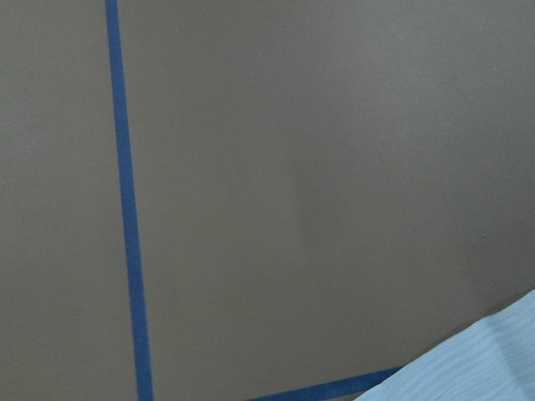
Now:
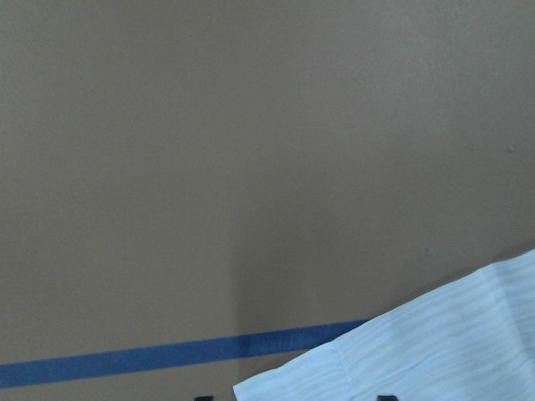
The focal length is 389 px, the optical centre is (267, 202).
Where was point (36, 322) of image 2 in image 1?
[182, 387]
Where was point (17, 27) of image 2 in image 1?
[151, 190]
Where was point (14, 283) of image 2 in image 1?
[165, 361]
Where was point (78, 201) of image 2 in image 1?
[201, 301]
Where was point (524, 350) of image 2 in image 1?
[515, 379]
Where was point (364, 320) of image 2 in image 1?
[400, 367]
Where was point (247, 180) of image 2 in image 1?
[308, 275]
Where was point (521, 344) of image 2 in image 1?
[512, 375]
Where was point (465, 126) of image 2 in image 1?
[450, 223]
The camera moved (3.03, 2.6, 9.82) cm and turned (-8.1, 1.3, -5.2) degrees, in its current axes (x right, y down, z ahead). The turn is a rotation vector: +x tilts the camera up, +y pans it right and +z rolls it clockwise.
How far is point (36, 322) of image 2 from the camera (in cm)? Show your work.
Match in image 1: (182, 387)
Lens distortion: small
Without the rotation = (182, 387) rotated by (8.1, -1.3, 5.2) degrees = (164, 316)
Shift in x = 164 - 36 = 128 px
Pixels from centre = 164 - 267 = -103 px
Depth = (focal length * move right - pixels from centre * move ahead) / shift = (389 * 3.03 - (-103) * 9.82) / 128 = (1178.67 - (-1011.46)) / 128 = 2190.13 / 128 = 17.1 cm
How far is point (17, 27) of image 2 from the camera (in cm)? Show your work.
Match in image 1: (151, 190)
Lens distortion: small
Without the rotation = (151, 190) rotated by (8.1, -1.3, 5.2) degrees = (143, 123)
Shift in x = 143 - 17 = 126 px
Pixels from centre = 143 - 267 = -124 px
Depth = (focal length * move right - pixels from centre * move ahead) / shift = (389 * 3.03 - (-124) * 9.82) / 126 = (1178.67 - (-1217.68)) / 126 = 2396.35 / 126 = 19.0 cm
